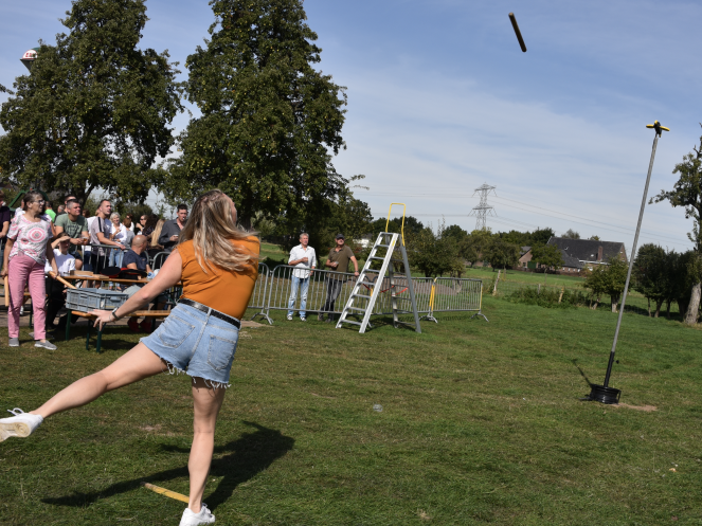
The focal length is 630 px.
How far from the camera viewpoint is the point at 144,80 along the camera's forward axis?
3243 cm

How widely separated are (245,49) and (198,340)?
30390 mm

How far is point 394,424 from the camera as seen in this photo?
20.9 ft

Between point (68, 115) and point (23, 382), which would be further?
point (68, 115)

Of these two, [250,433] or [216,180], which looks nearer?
[250,433]

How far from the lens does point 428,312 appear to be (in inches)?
684

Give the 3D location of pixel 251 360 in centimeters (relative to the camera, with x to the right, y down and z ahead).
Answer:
(-142, 139, 903)

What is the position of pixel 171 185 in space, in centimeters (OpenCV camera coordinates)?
(-883, -379, 3094)

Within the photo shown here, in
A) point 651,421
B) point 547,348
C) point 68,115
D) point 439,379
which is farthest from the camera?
point 68,115

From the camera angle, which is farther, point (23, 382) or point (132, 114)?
point (132, 114)

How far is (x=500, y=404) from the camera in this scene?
307 inches

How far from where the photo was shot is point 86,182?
31.7 m

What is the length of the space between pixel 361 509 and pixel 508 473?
1.59m

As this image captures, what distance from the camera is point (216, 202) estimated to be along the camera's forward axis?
11.9ft

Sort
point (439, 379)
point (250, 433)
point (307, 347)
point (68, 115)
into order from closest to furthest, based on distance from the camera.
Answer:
1. point (250, 433)
2. point (439, 379)
3. point (307, 347)
4. point (68, 115)

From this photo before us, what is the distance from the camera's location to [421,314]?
17.4 m

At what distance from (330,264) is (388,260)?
1.52 m

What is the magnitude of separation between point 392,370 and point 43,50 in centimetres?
2934

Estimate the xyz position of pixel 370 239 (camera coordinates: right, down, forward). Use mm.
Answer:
(1605, -1973, 53563)

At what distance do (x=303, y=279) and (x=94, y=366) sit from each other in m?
7.23

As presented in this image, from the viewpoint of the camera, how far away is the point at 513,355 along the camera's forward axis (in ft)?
41.1

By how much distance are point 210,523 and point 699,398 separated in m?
8.68

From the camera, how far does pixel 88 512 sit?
12.2 feet
